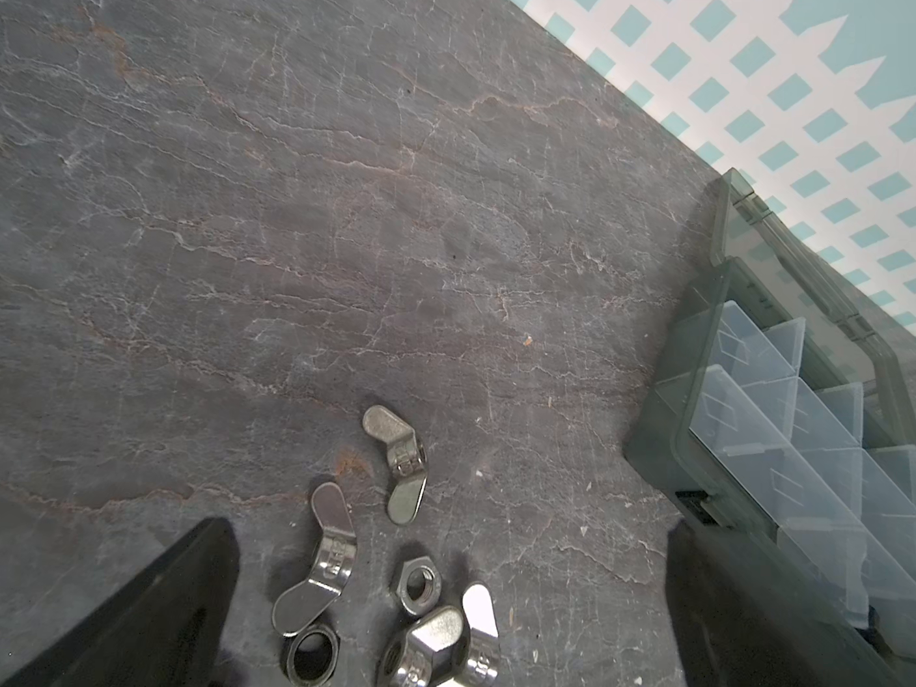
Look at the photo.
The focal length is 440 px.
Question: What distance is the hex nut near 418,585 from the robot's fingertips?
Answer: The gap is 5.6 inches.

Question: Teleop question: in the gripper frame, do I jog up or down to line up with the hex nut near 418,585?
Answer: Move the gripper down.

